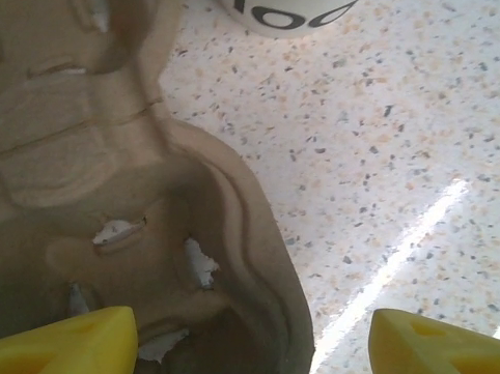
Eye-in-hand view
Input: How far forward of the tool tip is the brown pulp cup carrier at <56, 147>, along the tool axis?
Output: It's 3.8 centimeters.
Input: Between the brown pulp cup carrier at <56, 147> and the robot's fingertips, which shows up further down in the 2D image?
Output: The robot's fingertips are further down in the 2D image.
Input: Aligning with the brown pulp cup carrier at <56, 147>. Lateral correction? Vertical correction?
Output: Go 5.6 centimeters to the left and 2.9 centimeters up.
